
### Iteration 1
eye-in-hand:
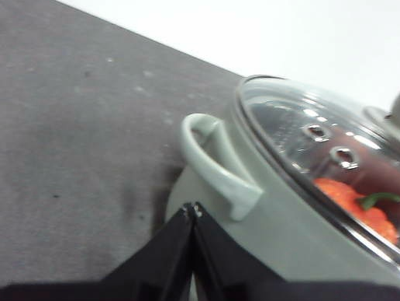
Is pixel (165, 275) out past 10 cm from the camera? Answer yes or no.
no

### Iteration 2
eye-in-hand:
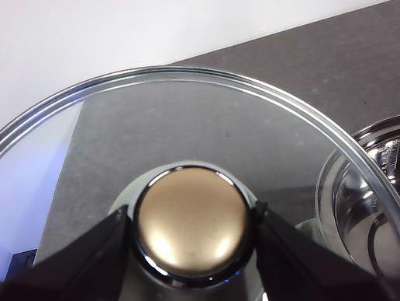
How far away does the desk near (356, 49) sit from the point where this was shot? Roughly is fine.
roughly 71 cm
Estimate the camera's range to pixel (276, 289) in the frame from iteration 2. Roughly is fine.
roughly 10 cm
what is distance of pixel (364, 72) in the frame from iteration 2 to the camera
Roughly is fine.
roughly 66 cm
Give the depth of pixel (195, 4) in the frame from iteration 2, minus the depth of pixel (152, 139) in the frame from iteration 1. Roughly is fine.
30 cm
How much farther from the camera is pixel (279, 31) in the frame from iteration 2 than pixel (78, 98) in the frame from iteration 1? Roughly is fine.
37 cm
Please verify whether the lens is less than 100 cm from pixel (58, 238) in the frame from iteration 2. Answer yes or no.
yes
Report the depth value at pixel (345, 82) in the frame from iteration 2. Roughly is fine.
roughly 66 cm
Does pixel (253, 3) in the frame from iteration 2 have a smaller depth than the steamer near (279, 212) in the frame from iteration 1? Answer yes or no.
no
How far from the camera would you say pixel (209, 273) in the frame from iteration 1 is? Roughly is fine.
roughly 9 cm
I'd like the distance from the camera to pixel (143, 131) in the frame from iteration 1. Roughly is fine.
roughly 43 cm
